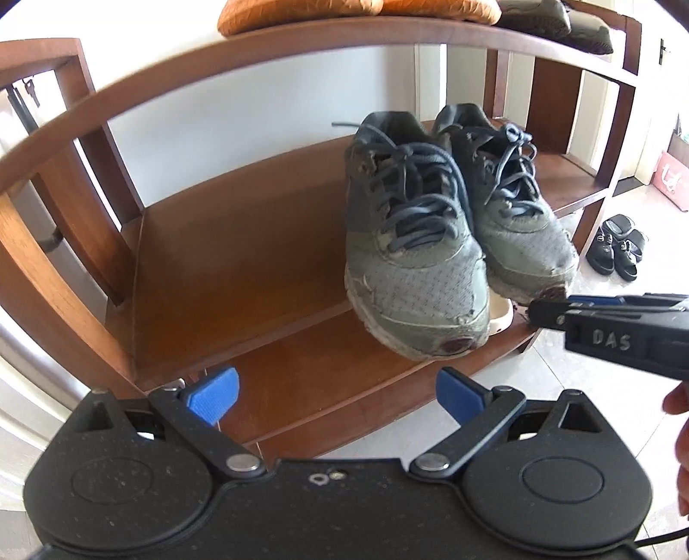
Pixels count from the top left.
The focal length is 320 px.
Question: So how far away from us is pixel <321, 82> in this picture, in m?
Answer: approx. 0.489 metres

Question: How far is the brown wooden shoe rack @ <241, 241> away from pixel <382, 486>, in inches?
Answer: approx. 11.2 inches

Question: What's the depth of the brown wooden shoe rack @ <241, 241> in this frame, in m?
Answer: approx. 0.303 metres

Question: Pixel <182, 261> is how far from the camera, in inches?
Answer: approx. 11.6 inches

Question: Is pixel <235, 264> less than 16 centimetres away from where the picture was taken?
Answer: no

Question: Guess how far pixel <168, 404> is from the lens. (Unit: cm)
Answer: approx. 8.1 centimetres

